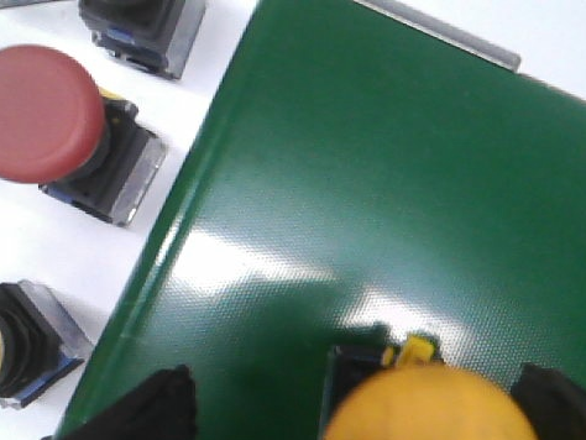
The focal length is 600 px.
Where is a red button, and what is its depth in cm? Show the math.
Pixel: (30, 105)
Edges: (31, 46), (31, 182)
Apparent size = 182 - 46 = 136 px
Actual size ≈ 3.7 cm
Distance from the camera = focal length · actual size / apparent size = 600 · 3.7 / 136 = 16.3 cm
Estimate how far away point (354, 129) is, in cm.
17.5
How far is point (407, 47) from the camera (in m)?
0.18
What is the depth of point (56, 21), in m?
0.24
